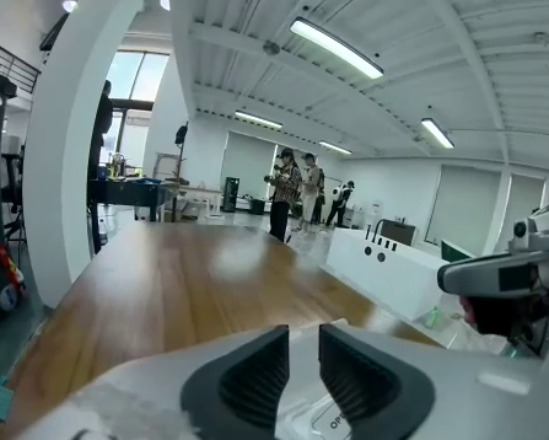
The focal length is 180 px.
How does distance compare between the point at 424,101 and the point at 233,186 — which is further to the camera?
the point at 233,186

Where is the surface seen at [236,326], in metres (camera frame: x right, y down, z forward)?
(-0.062, 0.163, 0.262)

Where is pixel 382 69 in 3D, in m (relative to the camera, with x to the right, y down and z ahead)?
(1.171, -1.760, 1.596)

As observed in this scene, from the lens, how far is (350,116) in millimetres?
3525

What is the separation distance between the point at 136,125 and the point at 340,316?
271.91 inches

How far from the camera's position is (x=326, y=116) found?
384.9 cm

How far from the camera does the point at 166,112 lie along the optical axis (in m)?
4.688

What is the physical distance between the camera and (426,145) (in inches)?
128.86

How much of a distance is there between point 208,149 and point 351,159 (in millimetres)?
4332

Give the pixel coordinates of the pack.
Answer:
[323,429]

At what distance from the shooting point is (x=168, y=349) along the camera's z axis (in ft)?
0.637

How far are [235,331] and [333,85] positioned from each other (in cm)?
319.7

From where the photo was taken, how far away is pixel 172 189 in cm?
165.4

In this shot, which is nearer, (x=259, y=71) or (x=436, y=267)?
(x=436, y=267)

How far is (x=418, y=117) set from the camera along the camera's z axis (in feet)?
8.471

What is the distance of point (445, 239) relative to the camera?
3.318 meters

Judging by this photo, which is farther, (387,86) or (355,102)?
(355,102)

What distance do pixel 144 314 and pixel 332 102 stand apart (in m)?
4.057
